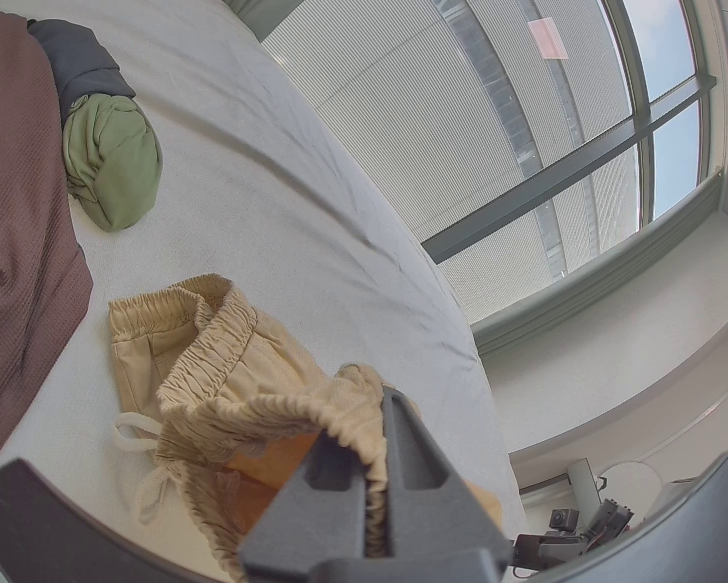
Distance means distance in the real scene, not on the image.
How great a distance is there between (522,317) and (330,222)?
164.5 centimetres

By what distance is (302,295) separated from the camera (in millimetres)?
340

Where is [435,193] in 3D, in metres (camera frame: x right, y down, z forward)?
(0.381, -0.510, 1.271)

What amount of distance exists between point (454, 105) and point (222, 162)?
112.0 centimetres

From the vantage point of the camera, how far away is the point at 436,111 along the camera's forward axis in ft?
3.192

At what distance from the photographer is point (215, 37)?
15.56 inches

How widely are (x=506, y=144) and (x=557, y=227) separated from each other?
63.5 cm

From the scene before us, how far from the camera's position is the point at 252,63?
52.2 cm

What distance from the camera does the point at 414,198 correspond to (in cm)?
128.8

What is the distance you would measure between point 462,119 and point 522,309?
4.172 feet

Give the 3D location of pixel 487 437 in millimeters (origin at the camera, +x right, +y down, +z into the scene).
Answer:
(396, 488, 744)

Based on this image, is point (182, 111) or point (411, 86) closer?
point (182, 111)

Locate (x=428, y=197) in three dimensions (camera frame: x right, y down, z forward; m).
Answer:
(0.344, -0.494, 1.282)

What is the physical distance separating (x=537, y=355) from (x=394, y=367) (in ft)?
5.936

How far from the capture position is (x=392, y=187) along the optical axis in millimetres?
1239

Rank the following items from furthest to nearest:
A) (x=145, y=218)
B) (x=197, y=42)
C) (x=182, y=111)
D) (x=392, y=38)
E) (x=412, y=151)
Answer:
(x=412, y=151) > (x=392, y=38) > (x=197, y=42) > (x=182, y=111) > (x=145, y=218)

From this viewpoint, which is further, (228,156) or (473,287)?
(473,287)

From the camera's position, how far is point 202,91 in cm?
30.3

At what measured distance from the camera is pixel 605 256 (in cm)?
133.5

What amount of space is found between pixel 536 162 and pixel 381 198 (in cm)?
93.0

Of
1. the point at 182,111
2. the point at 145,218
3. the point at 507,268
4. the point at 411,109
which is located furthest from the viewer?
the point at 507,268

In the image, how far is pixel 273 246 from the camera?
331 millimetres
